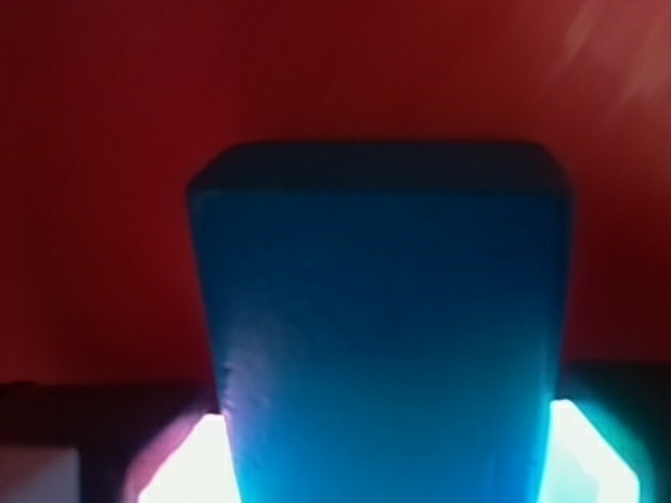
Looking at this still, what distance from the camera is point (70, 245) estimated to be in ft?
0.26

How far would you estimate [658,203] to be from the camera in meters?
0.07

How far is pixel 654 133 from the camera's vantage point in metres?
0.06

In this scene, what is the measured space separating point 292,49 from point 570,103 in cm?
3.5

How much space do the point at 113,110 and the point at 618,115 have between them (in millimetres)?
65

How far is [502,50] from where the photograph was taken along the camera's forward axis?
6.2 cm

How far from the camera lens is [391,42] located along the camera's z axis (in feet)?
0.21

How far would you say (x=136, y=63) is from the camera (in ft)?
0.22

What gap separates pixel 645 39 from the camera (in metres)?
0.06

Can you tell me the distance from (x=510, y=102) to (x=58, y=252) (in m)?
0.07

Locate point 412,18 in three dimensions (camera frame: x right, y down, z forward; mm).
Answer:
(9, -28, 62)

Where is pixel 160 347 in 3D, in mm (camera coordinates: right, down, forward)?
(-27, 15, 84)

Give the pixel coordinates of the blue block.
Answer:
(384, 376)

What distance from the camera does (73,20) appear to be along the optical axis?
66mm

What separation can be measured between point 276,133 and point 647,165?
4.9cm
